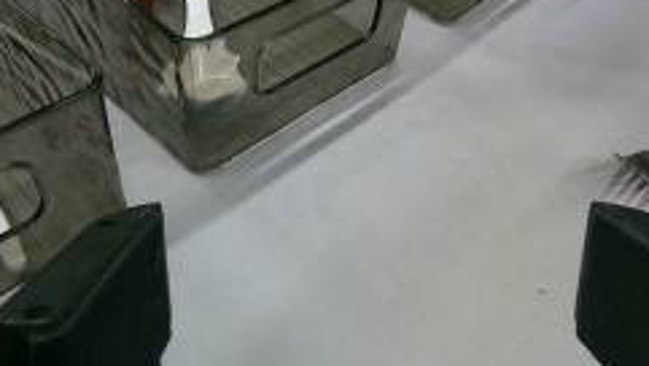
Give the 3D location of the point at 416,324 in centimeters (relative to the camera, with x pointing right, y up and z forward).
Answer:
(3.8, -5.8, 23.8)

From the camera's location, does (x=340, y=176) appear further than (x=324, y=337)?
Yes

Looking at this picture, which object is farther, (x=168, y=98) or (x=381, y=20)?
(x=381, y=20)

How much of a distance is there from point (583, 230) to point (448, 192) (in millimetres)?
66

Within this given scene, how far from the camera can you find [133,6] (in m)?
0.24

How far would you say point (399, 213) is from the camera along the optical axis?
27.5 centimetres

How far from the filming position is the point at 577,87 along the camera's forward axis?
13.91 inches

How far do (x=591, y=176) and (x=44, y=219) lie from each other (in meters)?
0.26

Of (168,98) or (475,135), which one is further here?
(475,135)

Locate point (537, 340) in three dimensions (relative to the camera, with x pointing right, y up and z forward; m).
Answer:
(0.087, -0.065, 0.237)

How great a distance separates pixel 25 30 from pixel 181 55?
6.5cm

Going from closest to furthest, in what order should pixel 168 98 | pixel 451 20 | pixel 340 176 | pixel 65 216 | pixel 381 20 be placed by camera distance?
pixel 65 216 < pixel 168 98 < pixel 340 176 < pixel 381 20 < pixel 451 20

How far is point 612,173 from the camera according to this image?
30.7cm

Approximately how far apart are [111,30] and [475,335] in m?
0.21

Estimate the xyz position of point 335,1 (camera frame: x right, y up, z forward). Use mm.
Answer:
(5, 83, 268)

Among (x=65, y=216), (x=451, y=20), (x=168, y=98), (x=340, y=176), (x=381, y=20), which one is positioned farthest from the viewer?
(x=451, y=20)

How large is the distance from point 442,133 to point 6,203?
0.703 ft

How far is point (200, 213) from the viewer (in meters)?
0.26

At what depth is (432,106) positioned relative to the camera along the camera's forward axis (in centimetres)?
32.9

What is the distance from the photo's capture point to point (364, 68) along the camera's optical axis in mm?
330

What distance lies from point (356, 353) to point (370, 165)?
10.2 cm

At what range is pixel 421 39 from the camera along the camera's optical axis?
371mm

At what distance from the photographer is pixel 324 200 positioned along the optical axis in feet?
0.91
